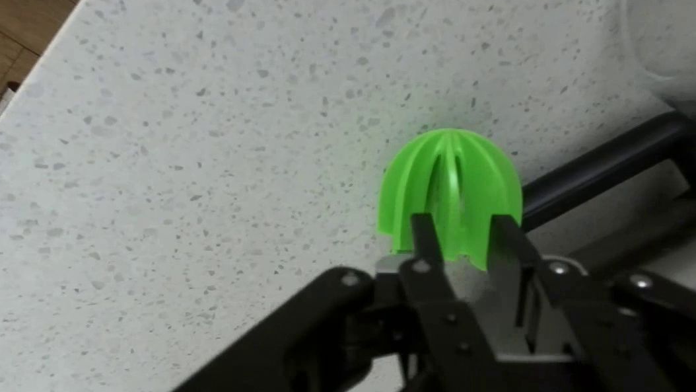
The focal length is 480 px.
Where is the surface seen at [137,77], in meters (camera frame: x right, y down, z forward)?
(-0.074, -0.042, 0.175)

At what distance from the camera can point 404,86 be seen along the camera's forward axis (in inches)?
7.79

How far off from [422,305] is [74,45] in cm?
14.3

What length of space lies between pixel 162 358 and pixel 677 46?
0.980 feet

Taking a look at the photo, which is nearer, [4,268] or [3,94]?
[4,268]

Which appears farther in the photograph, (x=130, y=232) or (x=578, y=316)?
(x=130, y=232)

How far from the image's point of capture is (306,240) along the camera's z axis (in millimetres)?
236

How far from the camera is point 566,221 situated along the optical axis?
0.880ft

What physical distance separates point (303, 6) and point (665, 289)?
5.55 inches

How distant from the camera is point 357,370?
12.1 cm

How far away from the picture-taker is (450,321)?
0.316ft

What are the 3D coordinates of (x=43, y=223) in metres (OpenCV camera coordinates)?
(-0.122, 0.011, 0.202)

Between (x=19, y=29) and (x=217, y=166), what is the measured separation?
3.332 ft

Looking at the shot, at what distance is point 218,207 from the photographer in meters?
0.215

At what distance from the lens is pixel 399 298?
12.1cm

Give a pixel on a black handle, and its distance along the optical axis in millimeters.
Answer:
(607,158), 217 millimeters

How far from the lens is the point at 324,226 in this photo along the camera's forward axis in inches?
9.19

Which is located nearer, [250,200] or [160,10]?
[160,10]
